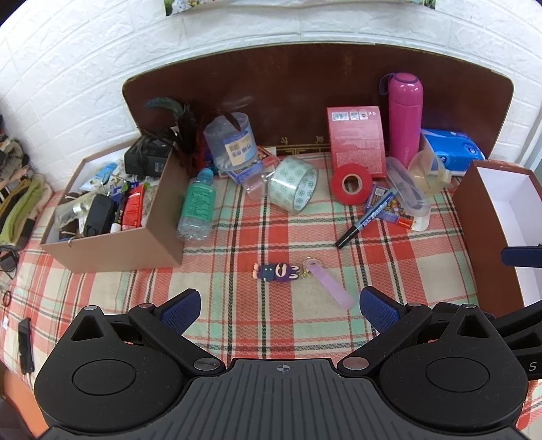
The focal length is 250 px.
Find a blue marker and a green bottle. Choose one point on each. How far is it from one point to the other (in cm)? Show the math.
Blue marker: pixel (368, 218), depth ≈ 38.7 cm
Green bottle: pixel (197, 206), depth ≈ 39.7 cm
Difference in the image plane ≈ 27.5 cm
Depth difference = 39.7 - 38.7 = 1.0 cm
Straight-line distance = sqrt(difference in the image plane^2 + depth difference^2) = sqrt(27.5^2 + 1.0^2) = 27.5 cm
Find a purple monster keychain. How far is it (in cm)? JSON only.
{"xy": [277, 271], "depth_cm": 36.3}
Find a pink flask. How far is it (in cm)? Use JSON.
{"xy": [405, 115], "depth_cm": 37.0}
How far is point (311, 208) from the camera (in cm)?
44.5
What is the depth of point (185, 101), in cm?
43.3
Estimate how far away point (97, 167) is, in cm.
48.8
